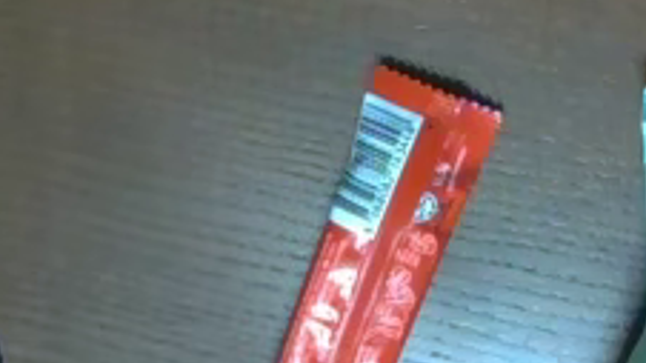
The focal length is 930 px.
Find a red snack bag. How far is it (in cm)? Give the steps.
Position in the image: (427, 124)
Endpoints: (292, 315), (400, 354)
Span in the image = sqrt((400 - 292)^2 + (354 - 315)^2) = 115 px
True span: about 2.9 cm
Depth = focal length * true span / span in the image = 930 * 2.9 / 115 = 23.5 cm
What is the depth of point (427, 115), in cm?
22.7
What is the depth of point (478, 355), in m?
0.236
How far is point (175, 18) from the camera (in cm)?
24.2
